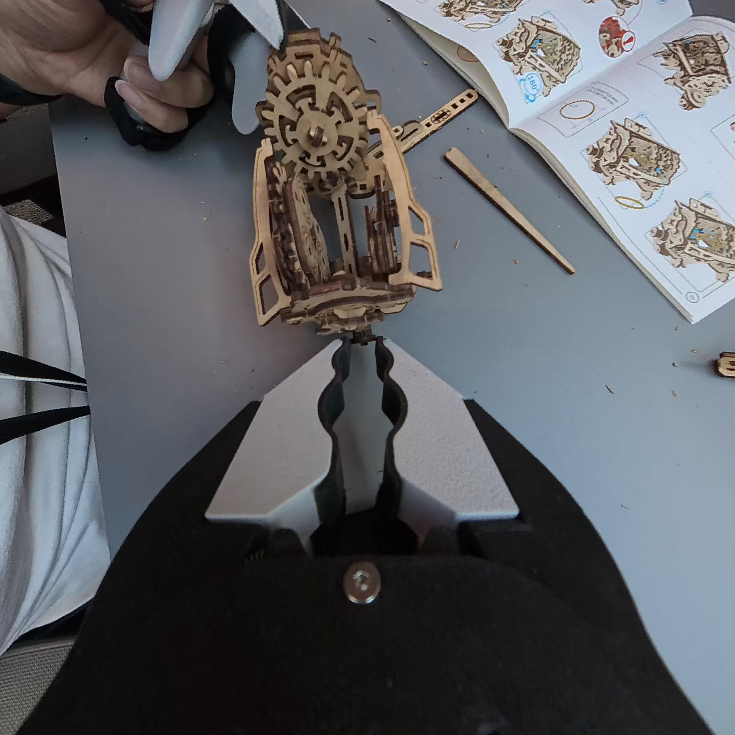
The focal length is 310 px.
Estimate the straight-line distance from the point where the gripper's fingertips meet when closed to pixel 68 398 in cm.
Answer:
19.1

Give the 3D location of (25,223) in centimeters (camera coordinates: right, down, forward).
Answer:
(-25.1, -10.6, 22.6)

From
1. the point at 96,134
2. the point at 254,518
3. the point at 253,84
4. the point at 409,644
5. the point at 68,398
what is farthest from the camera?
the point at 96,134

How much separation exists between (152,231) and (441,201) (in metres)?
0.182

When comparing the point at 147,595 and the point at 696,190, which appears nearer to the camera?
the point at 147,595

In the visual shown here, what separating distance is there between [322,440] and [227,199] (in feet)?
0.618

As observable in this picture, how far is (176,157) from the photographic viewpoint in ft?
0.679

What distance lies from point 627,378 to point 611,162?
12.3cm

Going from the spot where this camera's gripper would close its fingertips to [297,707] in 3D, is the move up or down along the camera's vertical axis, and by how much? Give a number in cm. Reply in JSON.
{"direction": "down", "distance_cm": 5.6}

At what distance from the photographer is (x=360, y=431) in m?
0.162

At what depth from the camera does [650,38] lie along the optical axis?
0.195 meters

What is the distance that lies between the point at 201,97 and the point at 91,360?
0.172 m

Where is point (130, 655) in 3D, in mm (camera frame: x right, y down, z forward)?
(-33, 40, 43)

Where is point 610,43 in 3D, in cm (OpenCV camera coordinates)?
(15.0, -20.0, 19.1)

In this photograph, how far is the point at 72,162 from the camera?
213 mm

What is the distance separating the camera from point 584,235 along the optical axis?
174mm

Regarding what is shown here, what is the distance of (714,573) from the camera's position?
0.137 m

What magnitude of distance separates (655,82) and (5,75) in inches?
15.06

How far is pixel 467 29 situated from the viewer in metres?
0.191

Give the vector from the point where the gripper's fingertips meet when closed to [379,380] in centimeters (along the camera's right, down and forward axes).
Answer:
(0.8, 2.0, 1.4)

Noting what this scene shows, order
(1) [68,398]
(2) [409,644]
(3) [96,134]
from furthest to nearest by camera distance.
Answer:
(3) [96,134], (1) [68,398], (2) [409,644]

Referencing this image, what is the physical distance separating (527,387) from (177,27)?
0.221m

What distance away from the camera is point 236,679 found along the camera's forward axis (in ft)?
0.134

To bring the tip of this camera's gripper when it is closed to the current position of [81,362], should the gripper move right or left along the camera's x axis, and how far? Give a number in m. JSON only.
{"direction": "left", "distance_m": 0.179}

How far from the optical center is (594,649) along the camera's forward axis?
4.3 centimetres

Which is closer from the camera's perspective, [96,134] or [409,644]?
[409,644]

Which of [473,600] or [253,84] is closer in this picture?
[473,600]
